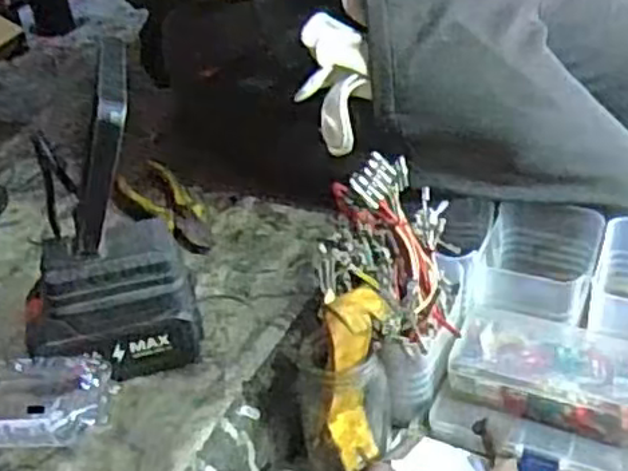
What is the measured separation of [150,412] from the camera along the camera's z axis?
557 millimetres

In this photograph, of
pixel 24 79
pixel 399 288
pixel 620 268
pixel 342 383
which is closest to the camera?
pixel 342 383

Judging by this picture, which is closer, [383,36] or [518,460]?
[518,460]

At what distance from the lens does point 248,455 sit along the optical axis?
0.56 m

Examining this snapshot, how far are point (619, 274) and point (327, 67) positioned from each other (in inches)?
11.59

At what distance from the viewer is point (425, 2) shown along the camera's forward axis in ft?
2.11

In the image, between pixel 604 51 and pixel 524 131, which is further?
pixel 604 51

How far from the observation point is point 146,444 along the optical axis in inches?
21.24

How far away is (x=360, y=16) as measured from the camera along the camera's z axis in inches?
24.88

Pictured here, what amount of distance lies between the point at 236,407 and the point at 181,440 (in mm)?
44

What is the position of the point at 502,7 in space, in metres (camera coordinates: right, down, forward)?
(0.165, -0.200, 0.700)

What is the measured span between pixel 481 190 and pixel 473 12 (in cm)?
14.8

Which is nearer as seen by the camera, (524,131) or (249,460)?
(249,460)

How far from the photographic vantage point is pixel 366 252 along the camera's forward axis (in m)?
0.60

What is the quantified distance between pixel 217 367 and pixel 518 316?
0.24 metres

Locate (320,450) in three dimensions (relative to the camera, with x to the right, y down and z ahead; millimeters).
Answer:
(5, 153, 577)

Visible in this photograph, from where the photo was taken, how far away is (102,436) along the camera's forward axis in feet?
1.77

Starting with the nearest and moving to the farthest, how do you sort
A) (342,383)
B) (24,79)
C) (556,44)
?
1. (342,383)
2. (556,44)
3. (24,79)

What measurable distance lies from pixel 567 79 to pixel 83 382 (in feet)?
1.52

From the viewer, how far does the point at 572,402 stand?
22.35 inches

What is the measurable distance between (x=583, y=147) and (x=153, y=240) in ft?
1.17

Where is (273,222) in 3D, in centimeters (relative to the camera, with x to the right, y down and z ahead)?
(-3.6, -1.1, 72.5)

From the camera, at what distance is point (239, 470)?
0.55 metres
